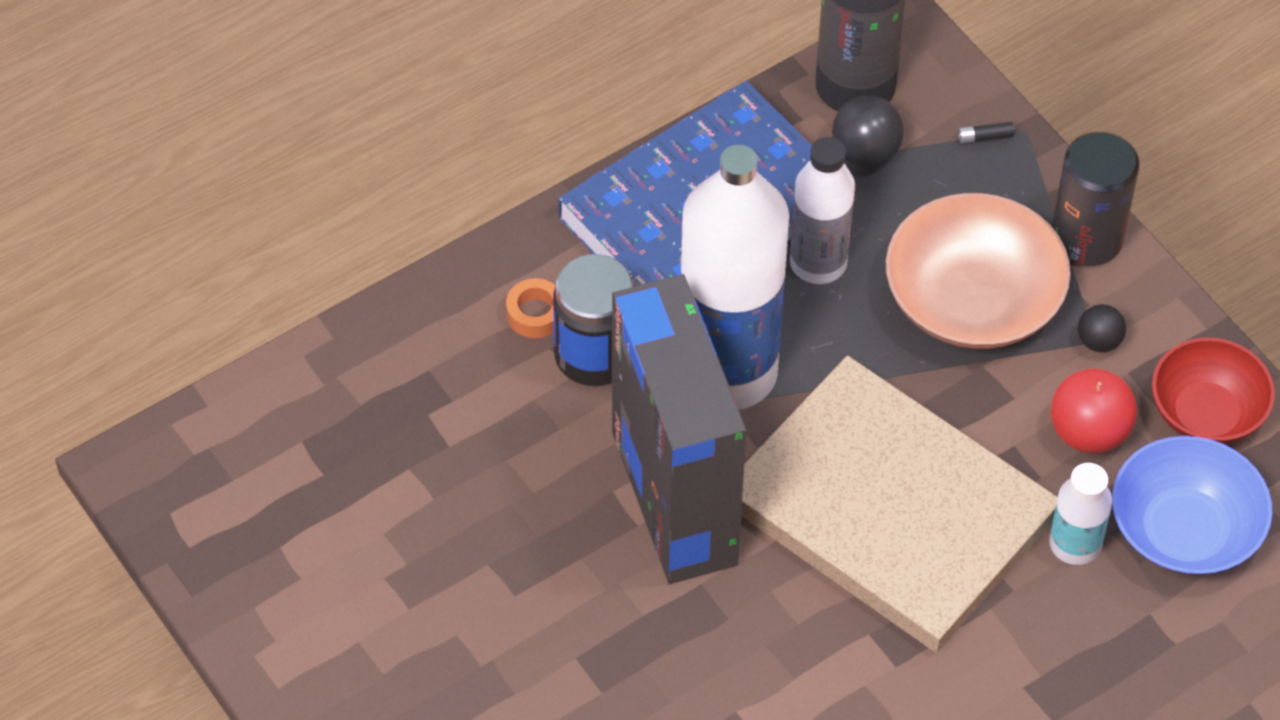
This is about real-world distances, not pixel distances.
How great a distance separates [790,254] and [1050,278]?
233 millimetres

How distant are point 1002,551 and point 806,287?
0.33m

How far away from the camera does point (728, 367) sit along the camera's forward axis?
9.981 feet

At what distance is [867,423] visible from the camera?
3.06 metres

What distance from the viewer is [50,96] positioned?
438.6 cm

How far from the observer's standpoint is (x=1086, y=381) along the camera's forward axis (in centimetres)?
304.1

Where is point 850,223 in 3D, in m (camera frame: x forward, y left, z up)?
(3.127, -0.186, 0.121)

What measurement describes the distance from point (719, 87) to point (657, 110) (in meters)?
0.09

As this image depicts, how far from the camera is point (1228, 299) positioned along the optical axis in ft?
13.88

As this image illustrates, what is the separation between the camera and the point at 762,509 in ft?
9.89

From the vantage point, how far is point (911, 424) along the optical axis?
3063 mm

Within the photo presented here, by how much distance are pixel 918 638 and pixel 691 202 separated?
41.5cm

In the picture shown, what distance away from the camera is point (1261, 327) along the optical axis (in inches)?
165.75

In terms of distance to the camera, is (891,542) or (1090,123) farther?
(1090,123)

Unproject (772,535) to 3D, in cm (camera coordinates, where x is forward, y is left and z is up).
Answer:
(302.6, -11.3, -15.0)

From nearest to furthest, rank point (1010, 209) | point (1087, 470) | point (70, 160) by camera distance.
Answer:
point (1087, 470) < point (1010, 209) < point (70, 160)

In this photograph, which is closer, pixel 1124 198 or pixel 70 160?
pixel 1124 198
